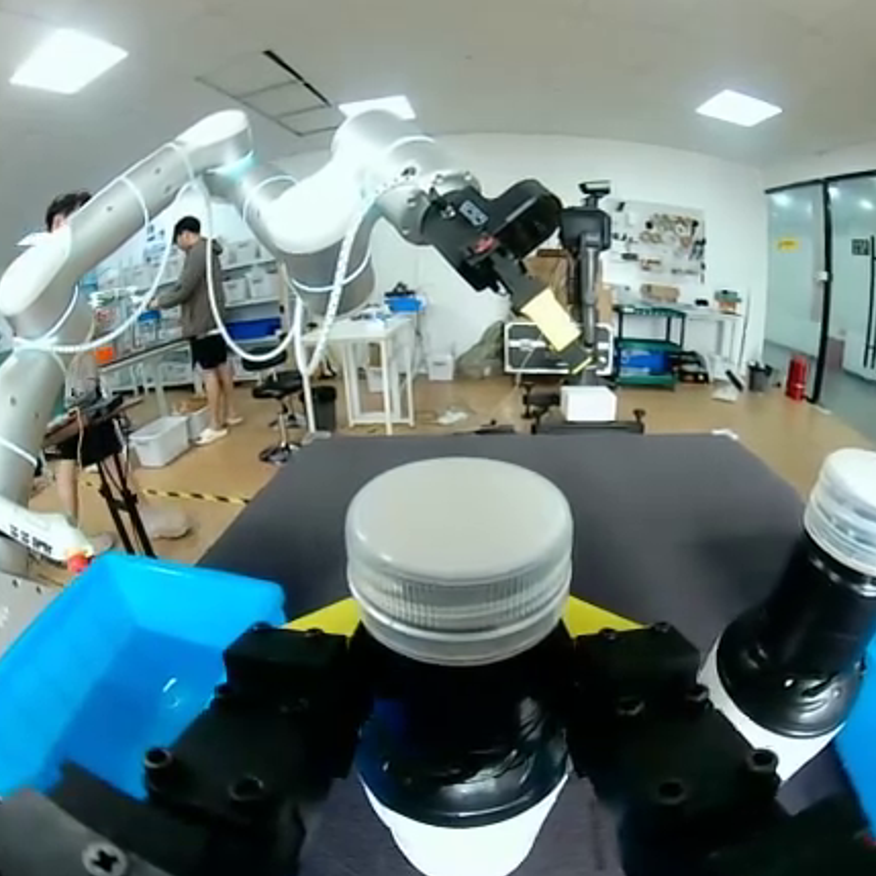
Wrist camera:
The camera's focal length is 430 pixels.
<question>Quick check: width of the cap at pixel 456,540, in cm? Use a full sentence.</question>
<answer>A grasp on the cap at pixel 456,540 requires a jaw opening of about 4.3 cm.</answer>
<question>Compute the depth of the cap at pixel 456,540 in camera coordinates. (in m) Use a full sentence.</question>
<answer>The cap at pixel 456,540 lies at roughly 0.076 m from the camera.</answer>
